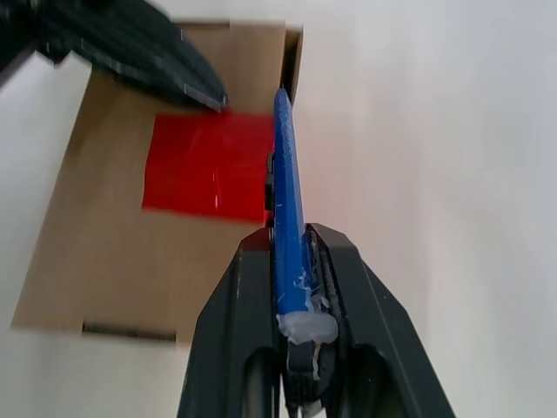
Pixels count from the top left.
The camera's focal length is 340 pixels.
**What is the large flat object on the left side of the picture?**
A piece of cardboard or a cardboard box

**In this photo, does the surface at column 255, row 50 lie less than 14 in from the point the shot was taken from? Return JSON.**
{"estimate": true}

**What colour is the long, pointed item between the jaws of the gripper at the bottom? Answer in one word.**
Blue

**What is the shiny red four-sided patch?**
It looks like a piece of red tape or plastic film.

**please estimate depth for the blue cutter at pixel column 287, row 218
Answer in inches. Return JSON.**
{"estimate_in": 3.2}

